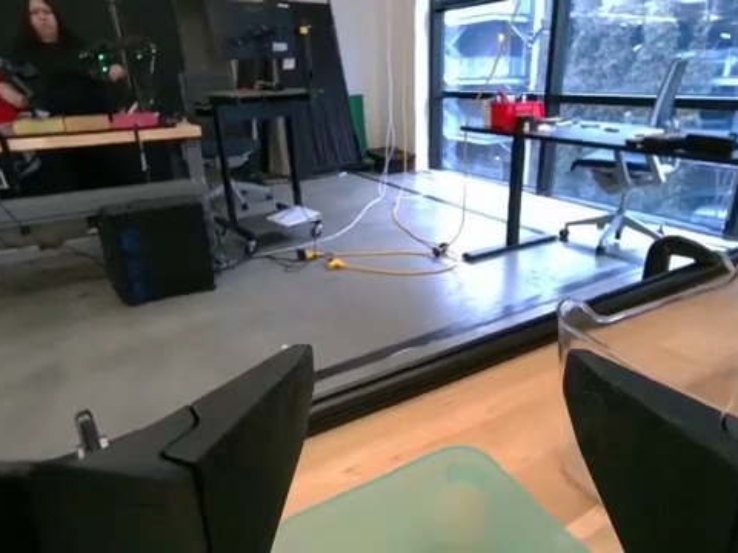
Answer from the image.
### camera distance: the point at <623, 235> less than the point at <275, 343>?
a) Yes
b) No
b) No

### The point at <626, 212> is less than 5 feet from camera, true?
a) Yes
b) No
b) No

### For this image, determine the depth of the point at <525, 386>.
a) 0.5 feet
b) 2.2 feet
c) 1.3 feet
d) 0.8 feet
c) 1.3 feet

